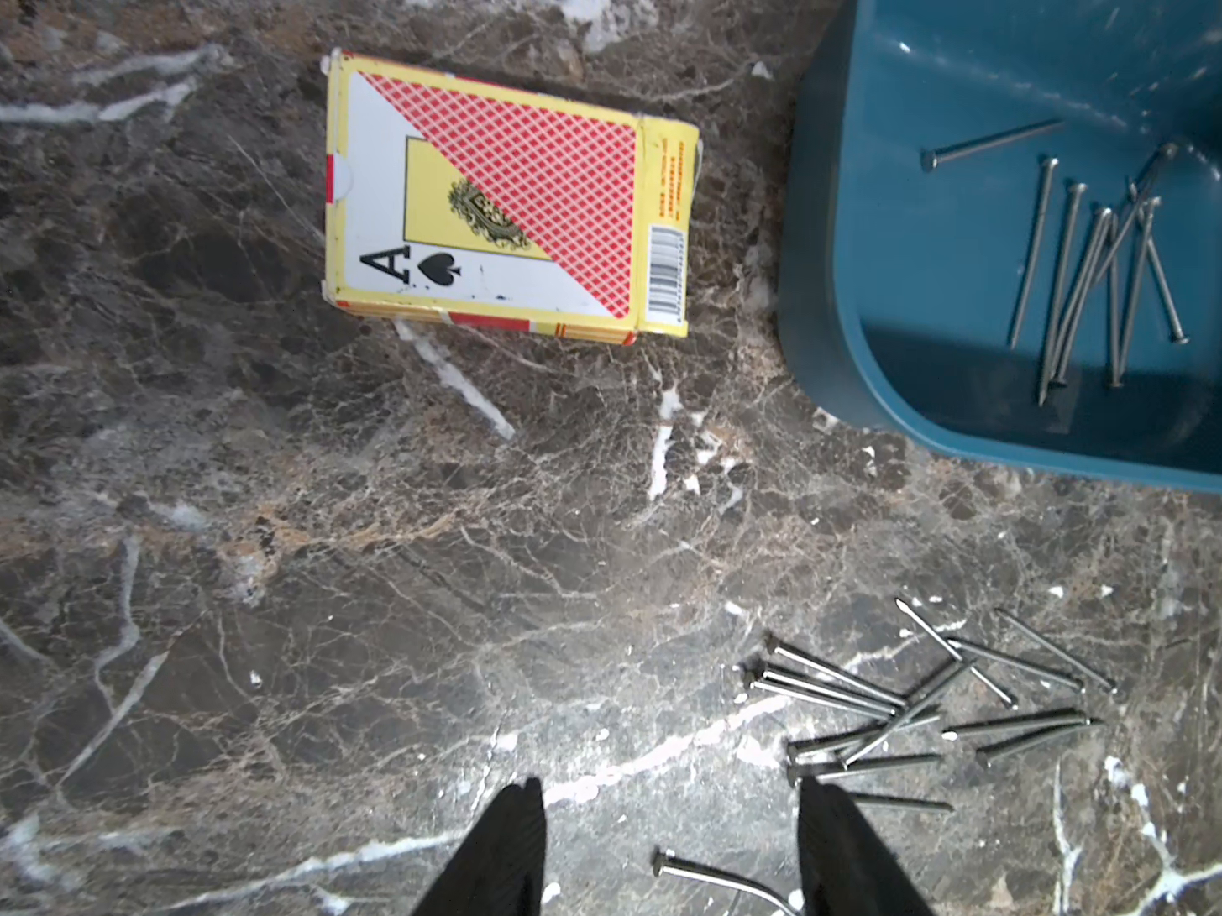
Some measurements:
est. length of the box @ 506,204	10.6 cm
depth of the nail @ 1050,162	23.7 cm
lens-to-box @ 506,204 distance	17.3 cm
